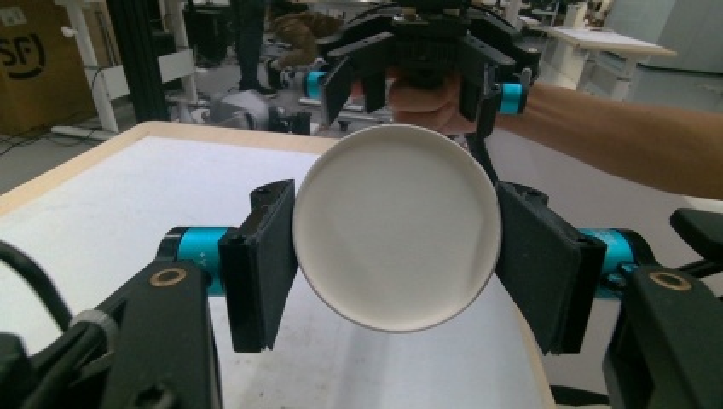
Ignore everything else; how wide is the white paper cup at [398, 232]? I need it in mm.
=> The white paper cup at [398, 232]: about 49 millimetres.
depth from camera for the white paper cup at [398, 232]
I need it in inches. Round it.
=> Depth: 3 inches.
